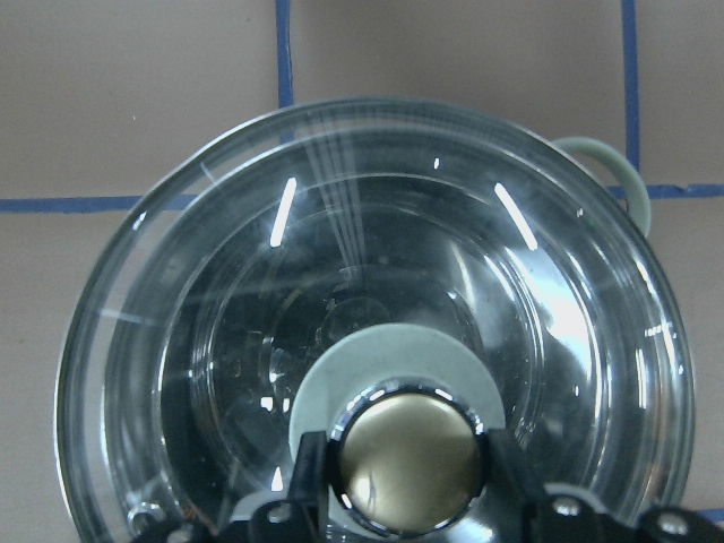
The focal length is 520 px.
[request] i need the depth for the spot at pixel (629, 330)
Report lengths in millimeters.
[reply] It's 216 mm away.
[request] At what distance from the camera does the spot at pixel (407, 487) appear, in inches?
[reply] The depth is 6.0 in.
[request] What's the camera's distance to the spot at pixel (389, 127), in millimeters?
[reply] About 207 mm.
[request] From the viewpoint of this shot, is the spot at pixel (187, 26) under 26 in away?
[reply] yes
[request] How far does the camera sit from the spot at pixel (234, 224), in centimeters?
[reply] Its depth is about 21.2 cm.
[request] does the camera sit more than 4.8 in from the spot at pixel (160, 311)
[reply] yes
